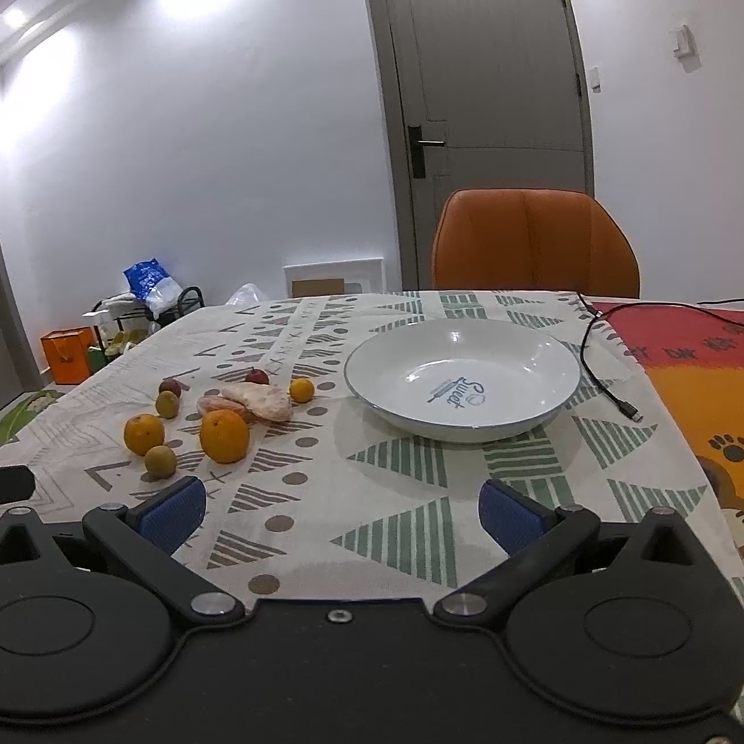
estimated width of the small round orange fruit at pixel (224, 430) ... 1.6 inches
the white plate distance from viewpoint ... 16.1 inches
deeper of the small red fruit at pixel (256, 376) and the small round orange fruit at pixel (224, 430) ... The small red fruit
